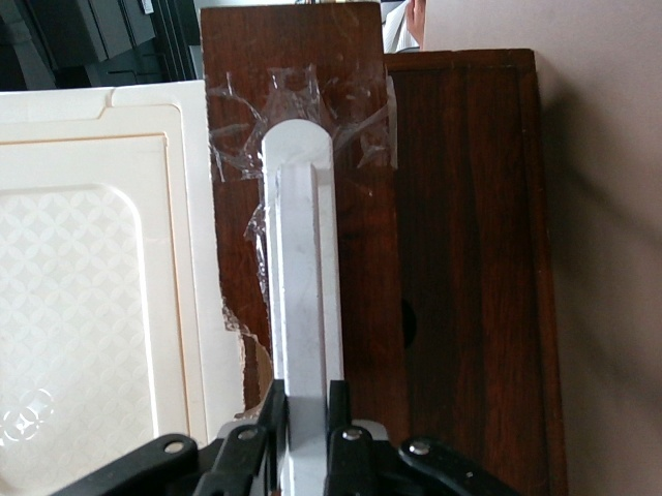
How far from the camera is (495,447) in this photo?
0.850 feet

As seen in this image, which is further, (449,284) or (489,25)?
(489,25)

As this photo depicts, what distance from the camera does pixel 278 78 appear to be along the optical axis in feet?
0.557

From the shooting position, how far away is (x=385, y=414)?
184mm

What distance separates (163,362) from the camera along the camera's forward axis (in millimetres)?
266

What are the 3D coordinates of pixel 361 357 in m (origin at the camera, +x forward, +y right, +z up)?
(0.181, 0.012, -0.047)

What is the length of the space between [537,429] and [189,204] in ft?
0.889

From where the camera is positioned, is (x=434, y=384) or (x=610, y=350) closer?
(x=610, y=350)

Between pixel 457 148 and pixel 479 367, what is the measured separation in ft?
0.462

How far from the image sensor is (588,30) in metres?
0.213

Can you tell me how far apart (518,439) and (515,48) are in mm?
269

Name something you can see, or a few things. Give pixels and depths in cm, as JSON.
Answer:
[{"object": "cream panel", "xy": [93, 309], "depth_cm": 26.5}, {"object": "silver-white bar handle", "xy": [302, 278], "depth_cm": 14.0}]

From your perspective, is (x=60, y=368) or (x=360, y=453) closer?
(x=360, y=453)

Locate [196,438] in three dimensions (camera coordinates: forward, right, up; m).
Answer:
(0.268, -0.093, -0.124)

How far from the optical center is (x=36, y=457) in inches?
10.48

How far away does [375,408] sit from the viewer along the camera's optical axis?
0.602 feet

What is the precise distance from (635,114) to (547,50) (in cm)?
8.6

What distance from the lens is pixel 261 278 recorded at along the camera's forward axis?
17.7 cm
